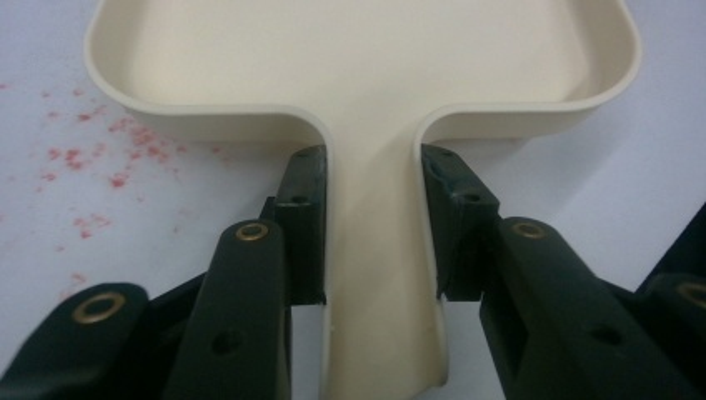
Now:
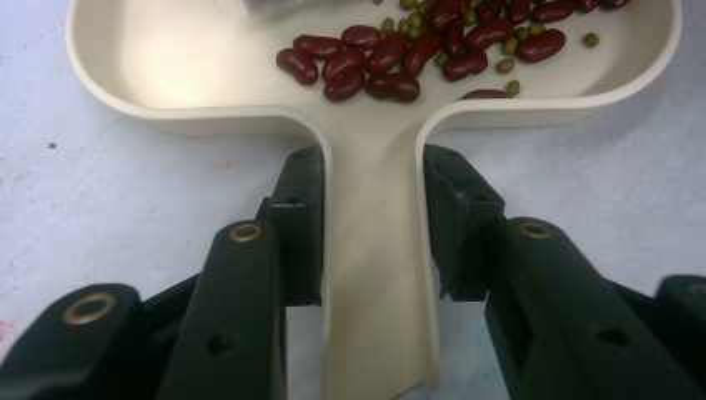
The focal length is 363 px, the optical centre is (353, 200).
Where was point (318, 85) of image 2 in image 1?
out of view
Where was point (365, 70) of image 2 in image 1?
out of view
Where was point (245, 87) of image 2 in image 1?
out of view
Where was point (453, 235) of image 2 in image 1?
on the gripper
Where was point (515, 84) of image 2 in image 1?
out of view
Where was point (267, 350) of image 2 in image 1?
on the gripper
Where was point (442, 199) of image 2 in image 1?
on the gripper
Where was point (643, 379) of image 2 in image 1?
on the gripper
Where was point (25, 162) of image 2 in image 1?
out of view
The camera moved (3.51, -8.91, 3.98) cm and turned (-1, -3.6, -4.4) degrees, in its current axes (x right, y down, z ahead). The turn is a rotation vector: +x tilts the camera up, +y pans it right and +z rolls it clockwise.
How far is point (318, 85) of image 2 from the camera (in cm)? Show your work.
In image 1: out of view, so can't triangulate
Depth: about 11.6 cm
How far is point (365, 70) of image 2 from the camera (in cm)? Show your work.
In image 1: out of view, so can't triangulate
Depth: about 11.1 cm
